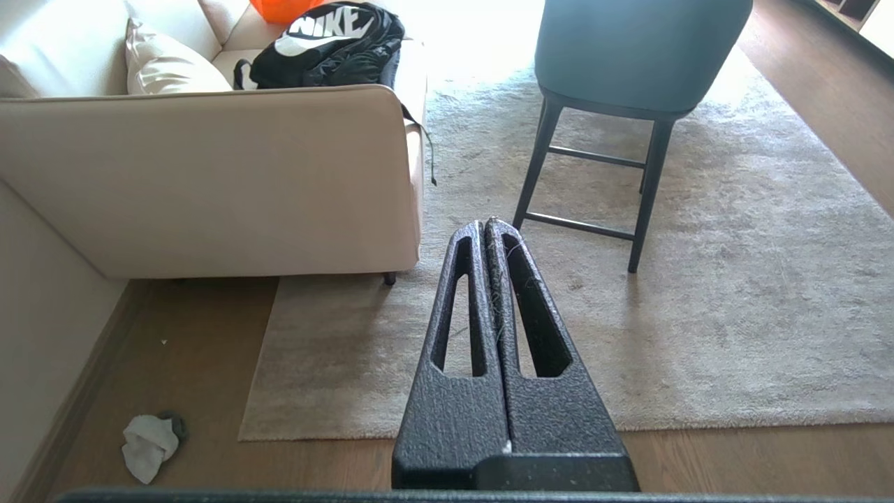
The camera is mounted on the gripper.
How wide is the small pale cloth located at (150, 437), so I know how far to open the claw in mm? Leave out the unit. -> 114
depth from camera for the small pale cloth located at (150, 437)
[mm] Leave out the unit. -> 1012
